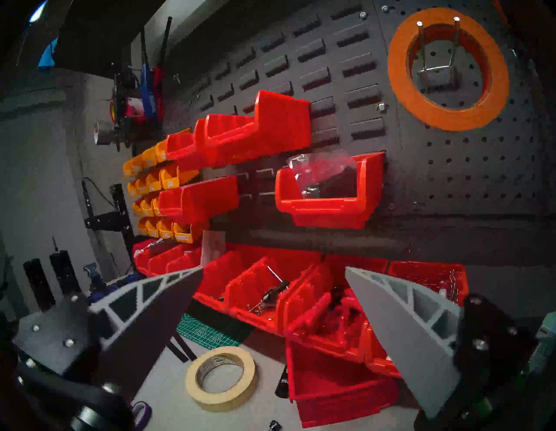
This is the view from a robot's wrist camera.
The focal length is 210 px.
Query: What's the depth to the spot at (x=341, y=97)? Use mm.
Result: It's roughly 326 mm from the lens.
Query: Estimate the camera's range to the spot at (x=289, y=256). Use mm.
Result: It's roughly 417 mm from the lens.
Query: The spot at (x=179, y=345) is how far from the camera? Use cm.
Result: The camera is 40.9 cm from the spot at (x=179, y=345).
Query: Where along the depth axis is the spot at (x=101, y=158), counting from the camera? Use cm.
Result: 148.7 cm.
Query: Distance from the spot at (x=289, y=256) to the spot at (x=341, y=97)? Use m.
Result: Roughly 0.299 m in a straight line.
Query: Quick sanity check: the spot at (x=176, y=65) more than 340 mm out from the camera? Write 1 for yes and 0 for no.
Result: 1
